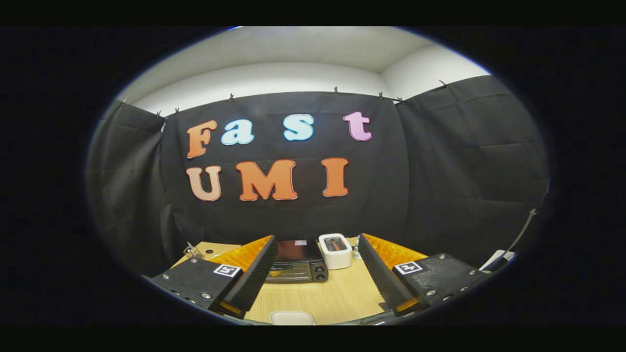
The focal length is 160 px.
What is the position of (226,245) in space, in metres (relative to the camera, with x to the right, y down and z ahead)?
(-0.644, 0.513, 0.928)

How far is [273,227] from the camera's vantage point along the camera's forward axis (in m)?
0.992

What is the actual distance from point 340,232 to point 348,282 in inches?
19.26

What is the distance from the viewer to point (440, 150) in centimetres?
75.9

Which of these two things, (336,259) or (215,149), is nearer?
(336,259)

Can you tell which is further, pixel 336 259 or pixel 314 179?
pixel 314 179

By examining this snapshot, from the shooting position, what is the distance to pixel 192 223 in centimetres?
92.6

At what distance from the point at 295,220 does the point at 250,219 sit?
30.3 centimetres

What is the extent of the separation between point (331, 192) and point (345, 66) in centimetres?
122.9

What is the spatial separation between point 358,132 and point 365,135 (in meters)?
0.052

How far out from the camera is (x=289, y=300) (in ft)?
1.488

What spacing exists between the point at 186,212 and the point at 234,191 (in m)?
0.516

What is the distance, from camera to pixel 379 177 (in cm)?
103.4

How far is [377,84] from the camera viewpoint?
1.063 meters

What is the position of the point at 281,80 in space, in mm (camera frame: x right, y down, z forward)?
(-268, -879, 952)

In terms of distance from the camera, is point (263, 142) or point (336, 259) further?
point (263, 142)

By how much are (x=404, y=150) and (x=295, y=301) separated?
121.5 centimetres

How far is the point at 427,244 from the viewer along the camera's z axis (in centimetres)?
84.1

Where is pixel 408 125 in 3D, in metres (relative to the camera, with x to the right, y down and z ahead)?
(0.672, -0.477, 0.966)

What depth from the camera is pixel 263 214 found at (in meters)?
0.978

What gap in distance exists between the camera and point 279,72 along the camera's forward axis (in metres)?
0.938
